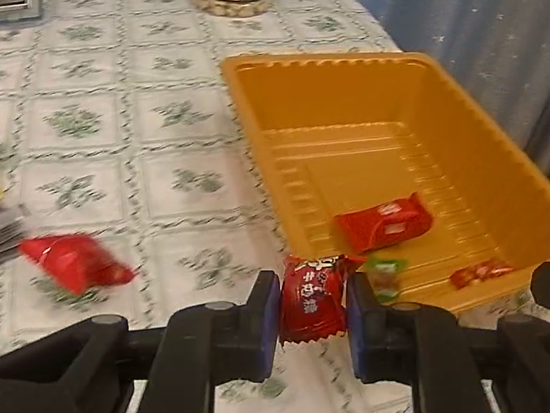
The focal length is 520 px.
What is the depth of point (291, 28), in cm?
63.4
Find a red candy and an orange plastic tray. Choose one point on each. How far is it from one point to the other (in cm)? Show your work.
Red candy: at (388, 223), depth ≈ 36.7 cm
Orange plastic tray: at (342, 133), depth ≈ 48.5 cm
Difference across the image ≈ 7.5 cm
Depth difference = 48.5 - 36.7 = 11.8 cm
Straight-line distance = √(difference across the image² + depth difference²) = √(7.5² + 11.8²) = 14.0 cm
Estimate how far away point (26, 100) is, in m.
0.433
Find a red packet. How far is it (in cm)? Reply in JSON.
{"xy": [311, 283], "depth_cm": 14.8}
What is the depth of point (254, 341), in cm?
9.4
